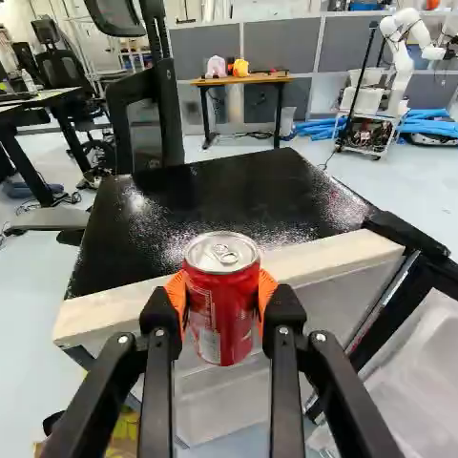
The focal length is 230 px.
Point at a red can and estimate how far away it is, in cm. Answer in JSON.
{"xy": [211, 322], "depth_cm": 16.8}
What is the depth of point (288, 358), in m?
0.111
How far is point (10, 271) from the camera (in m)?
1.402
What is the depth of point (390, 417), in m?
0.371
